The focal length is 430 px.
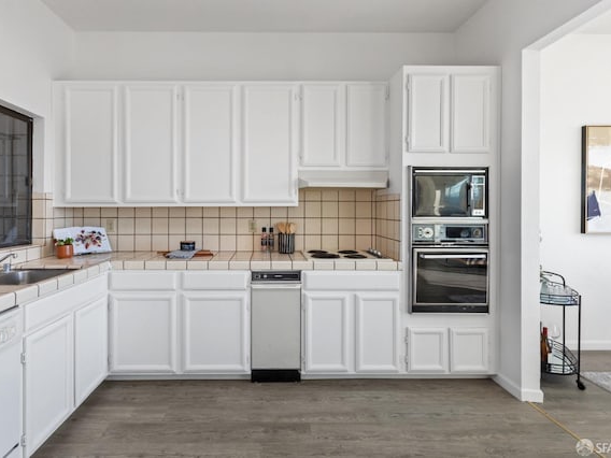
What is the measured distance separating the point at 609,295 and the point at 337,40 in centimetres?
330

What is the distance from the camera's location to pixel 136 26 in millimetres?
3514

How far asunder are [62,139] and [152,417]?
2.18 m

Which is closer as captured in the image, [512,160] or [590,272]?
[512,160]

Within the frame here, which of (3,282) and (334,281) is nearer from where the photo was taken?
(3,282)

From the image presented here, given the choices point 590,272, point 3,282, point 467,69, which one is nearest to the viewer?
point 3,282

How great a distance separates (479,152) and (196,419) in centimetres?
257

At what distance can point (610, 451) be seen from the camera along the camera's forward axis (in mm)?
2223

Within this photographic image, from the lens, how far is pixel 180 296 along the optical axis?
3037 mm

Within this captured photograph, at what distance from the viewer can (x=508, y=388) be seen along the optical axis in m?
2.93

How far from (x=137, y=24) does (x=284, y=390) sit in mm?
3089

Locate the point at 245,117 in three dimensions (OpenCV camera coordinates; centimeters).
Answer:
(-46, -86, 332)

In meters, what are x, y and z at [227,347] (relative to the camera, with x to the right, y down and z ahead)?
(-0.56, 0.85, 3.06)

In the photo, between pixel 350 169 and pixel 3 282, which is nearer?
pixel 3 282

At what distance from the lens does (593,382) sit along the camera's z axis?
3.10 meters

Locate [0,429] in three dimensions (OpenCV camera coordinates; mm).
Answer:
(-1284, 845, 1795)

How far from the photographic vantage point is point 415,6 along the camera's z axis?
10.6ft

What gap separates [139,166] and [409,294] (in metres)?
2.26

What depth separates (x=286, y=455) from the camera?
2179 mm

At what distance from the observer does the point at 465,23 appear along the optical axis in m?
3.50

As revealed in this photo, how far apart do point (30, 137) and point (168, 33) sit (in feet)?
4.56

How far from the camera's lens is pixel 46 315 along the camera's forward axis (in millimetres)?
2153

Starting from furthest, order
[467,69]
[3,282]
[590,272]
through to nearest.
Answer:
[590,272] > [467,69] > [3,282]
